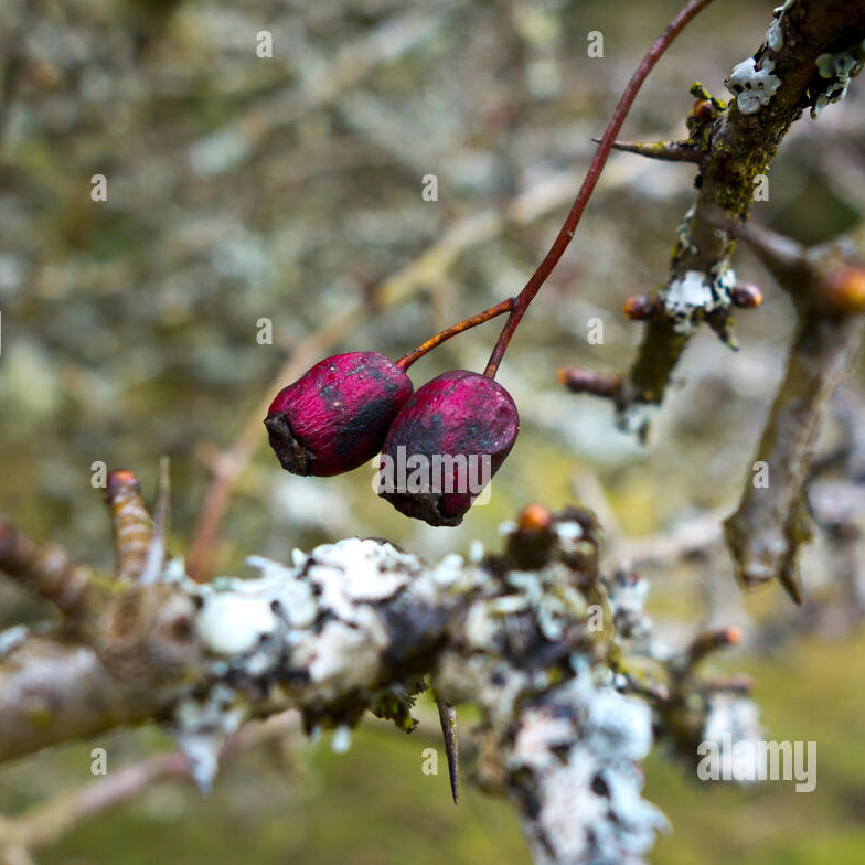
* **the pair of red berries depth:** 0.091 m.
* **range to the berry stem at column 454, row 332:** 0.088 m.
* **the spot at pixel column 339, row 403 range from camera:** 0.094 m.
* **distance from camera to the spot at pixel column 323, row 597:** 0.083 m.
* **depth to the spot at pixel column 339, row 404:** 0.094 m.
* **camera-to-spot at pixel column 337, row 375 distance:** 0.094 m.
